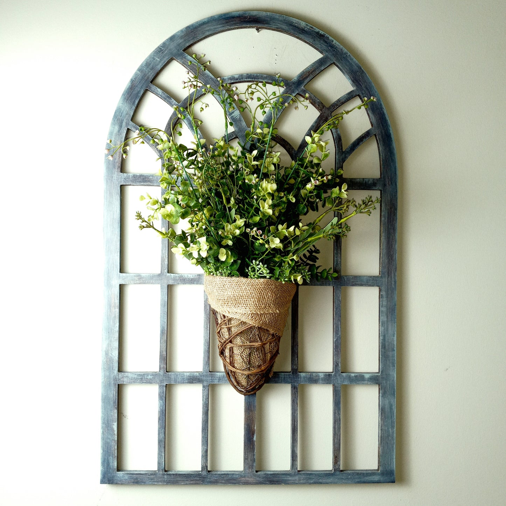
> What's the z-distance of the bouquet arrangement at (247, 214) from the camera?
About 106.1 centimeters.
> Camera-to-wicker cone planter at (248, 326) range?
About 105.4 centimeters.
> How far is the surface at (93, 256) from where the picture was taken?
About 120.2 centimeters.
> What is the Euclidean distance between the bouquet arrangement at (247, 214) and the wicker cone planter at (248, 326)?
About 20.8 centimeters.
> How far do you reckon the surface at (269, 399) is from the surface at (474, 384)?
About 44.3 centimeters.
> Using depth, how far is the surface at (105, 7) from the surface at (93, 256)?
About 52.5 centimeters.
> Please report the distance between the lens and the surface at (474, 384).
About 122.8 centimeters.
